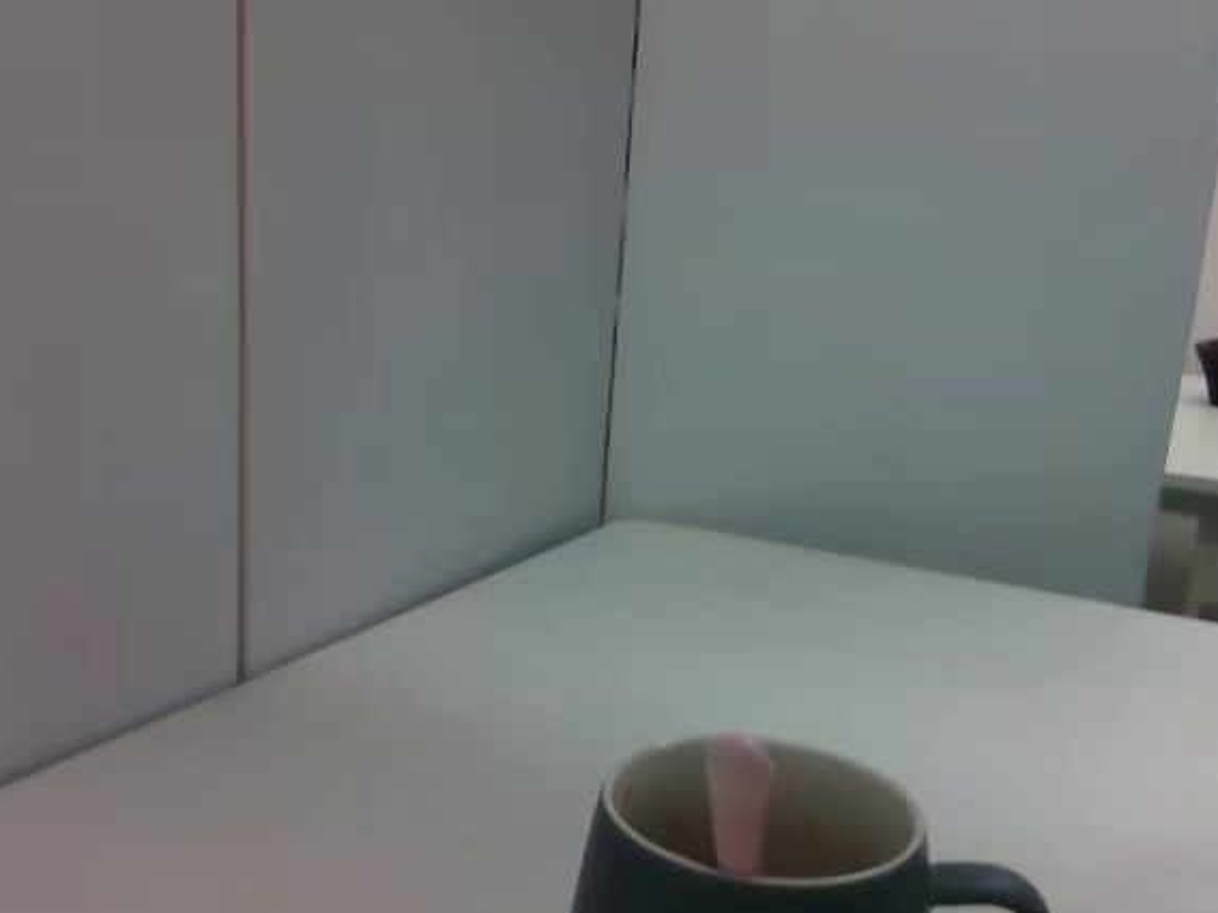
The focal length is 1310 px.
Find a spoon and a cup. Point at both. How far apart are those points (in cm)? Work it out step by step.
Spoon: pixel (740, 800), depth ~ 35.3 cm
Cup: pixel (770, 911), depth ~ 28.5 cm
Offset across the image ~ 1.0 cm
Depth offset = 35.3 - 28.5 = 6.8 cm
Straight-line distance = sqrt(offset across the image**2 + depth offset**2) = sqrt(1.0**2 + 6.8**2) = 6.9 cm
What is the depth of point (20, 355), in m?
0.47
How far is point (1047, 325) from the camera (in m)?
0.86
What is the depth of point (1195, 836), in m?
0.51
